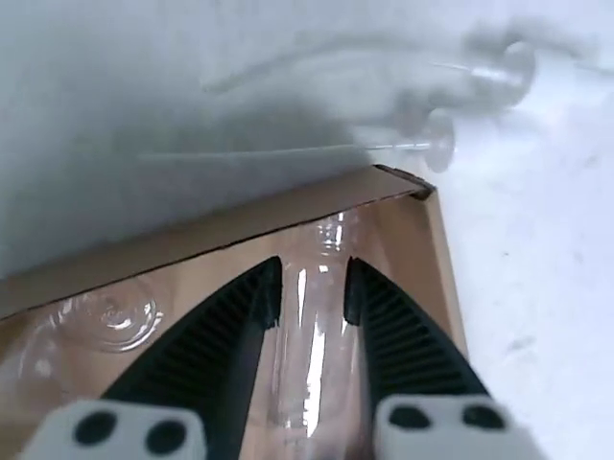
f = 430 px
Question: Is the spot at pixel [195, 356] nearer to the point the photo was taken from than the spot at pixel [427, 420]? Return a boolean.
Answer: False

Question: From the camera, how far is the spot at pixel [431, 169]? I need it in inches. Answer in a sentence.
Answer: From the lens, the spot at pixel [431, 169] is about 6.9in away.

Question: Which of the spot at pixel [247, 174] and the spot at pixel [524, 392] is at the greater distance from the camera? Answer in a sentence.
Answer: Checking the spot at pixel [247, 174] against the spot at pixel [524, 392], the farther from the camera turns out to be the spot at pixel [524, 392].

